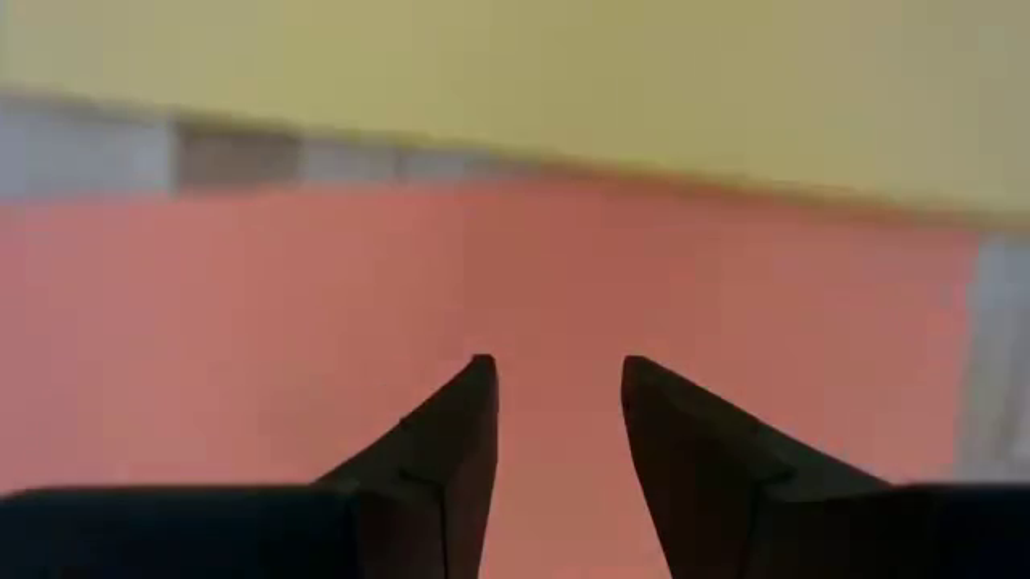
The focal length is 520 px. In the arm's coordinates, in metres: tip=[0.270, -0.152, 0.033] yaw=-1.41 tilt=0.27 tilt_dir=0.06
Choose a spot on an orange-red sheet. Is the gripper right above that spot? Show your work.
Orange-red sheet: at (482, 307)
Going straight down, the gripper lands at: (553, 355)
Offset right in the image ≈ -0.020 m
Offset up in the image ≈ 0.013 m
Image right, in the arm's axes = (cos(yaw), sin(yaw)) = (cos(-1.41), sin(-1.41)) = (0.160, -0.987)
Image up, in the arm's axes = (-sin(yaw), cos(yaw)) = (0.987, 0.160)
Move = offset right × image right + offset up × image up = -0.020 × (0.160, -0.987) + 0.013 × (0.987, 0.160) = (0.010, 0.022) m
Target = tip + move = (0.270, -0.152) + (0.010, 0.022) = (0.280, -0.130) m
Length of the move = √(0.010² + 0.022²) = 0.024 m
Lined up (within 0.02 m)? 0.024 ≥ 0.02, so no
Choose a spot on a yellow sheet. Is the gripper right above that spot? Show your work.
Yellow sheet: at (533, 79)
Going straight down, the gripper lands at: (553, 355)
Offset right in the image ≈ -0.006 m
Offset up in the image ≈ 0.071 m
Image right, in the arm's axes = (cos(yaw), sin(yaw)) = (cos(-1.41), sin(-1.41)) = (0.160, -0.987)
Image up, in the arm's axes = (-sin(yaw), cos(yaw)) = (0.987, 0.160)
Move = offset right × image right + offset up × image up = -0.006 × (0.160, -0.987) + 0.071 × (0.987, 0.160) = (0.069, 0.017) m
Target = tip + move = (0.270, -0.152) + (0.069, 0.017) = (0.339, -0.135) m
Length of the move = √(0.069² + 0.017²) = 0.071 m
Lined up (within 0.02 m)? 0.071 ≥ 0.02, so no
